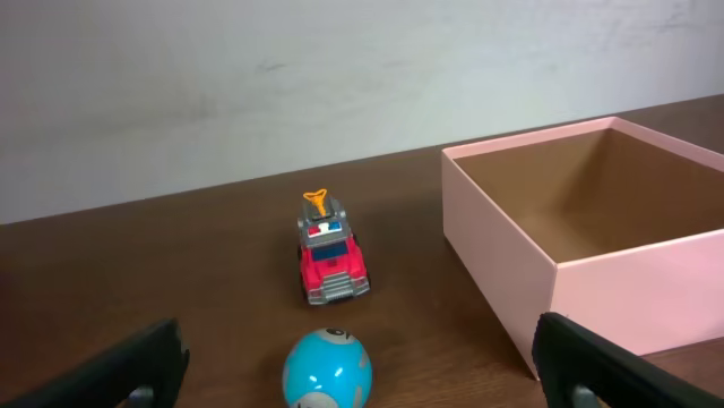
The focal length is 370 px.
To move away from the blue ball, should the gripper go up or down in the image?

up

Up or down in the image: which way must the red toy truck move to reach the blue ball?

down

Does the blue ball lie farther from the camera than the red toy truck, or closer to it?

closer

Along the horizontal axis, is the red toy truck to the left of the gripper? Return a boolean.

true

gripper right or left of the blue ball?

right

